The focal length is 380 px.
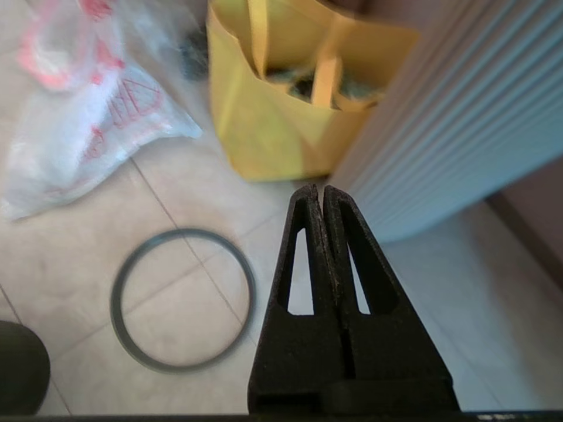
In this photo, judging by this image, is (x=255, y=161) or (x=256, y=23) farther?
(x=255, y=161)

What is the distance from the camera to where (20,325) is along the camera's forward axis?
636 mm

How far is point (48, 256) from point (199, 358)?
323 mm

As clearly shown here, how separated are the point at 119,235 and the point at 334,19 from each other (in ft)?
1.694

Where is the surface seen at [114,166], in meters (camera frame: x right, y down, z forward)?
(-0.302, -0.081, 0.688)

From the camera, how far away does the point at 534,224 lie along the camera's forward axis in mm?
746

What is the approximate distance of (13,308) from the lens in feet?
2.130

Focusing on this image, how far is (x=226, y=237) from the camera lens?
2.354ft

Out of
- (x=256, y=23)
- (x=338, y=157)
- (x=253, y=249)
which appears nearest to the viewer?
(x=256, y=23)

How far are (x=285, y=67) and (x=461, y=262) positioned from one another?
0.515m

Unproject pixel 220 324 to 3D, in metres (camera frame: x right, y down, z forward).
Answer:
(-0.108, 0.202, 0.673)

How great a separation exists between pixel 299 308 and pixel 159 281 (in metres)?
0.260

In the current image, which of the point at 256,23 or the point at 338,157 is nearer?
the point at 256,23

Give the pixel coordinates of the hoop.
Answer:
(182, 233)

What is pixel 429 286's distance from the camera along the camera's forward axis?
0.729 metres

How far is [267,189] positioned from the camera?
757 millimetres

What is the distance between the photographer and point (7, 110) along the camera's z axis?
767mm

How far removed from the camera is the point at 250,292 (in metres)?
0.691
